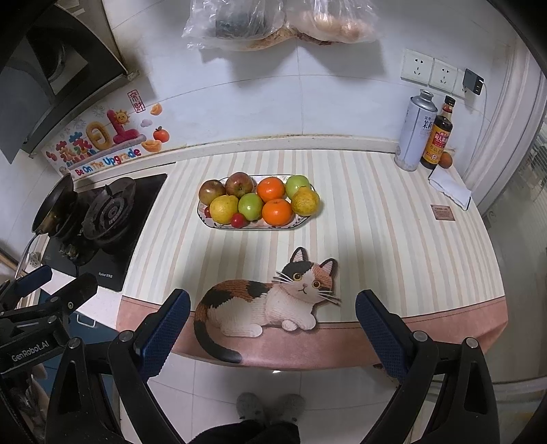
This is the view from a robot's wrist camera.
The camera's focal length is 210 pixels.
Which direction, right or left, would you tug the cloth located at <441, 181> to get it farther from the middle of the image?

right

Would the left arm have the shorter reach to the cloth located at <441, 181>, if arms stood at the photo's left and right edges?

no

